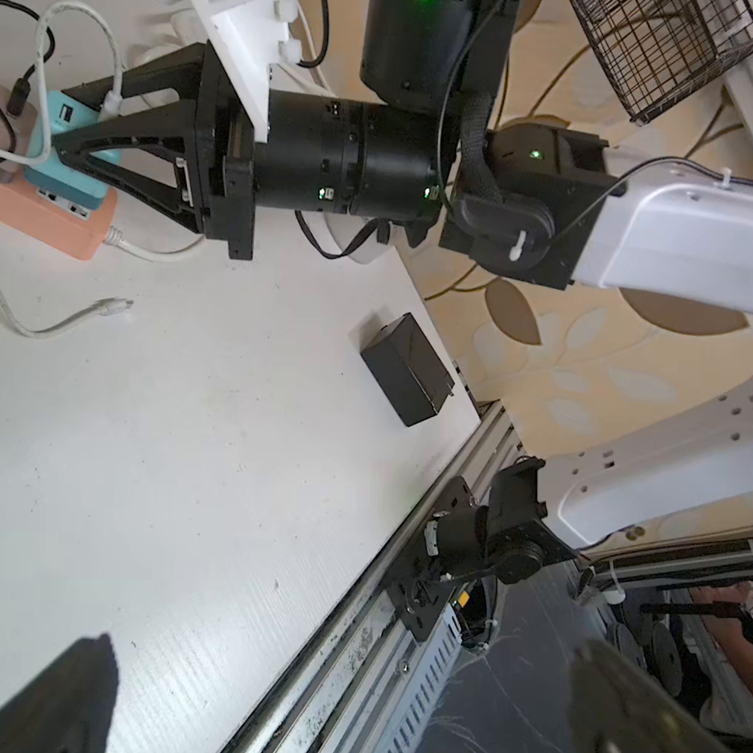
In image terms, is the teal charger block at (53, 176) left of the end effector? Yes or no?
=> yes
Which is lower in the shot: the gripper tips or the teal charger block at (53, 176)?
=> In the shot, the gripper tips appear lower than the teal charger block at (53, 176).
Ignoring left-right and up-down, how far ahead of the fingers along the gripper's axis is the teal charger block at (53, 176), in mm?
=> Along the gripper's pointing direction, the teal charger block at (53, 176) lies ahead of the fingertips by 259 millimeters.
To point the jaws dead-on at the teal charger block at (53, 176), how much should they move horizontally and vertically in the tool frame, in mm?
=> The in-plane displacement from the gripper axis to the teal charger block at (53, 176) amounts to 174 millimeters left and 55 millimeters up.
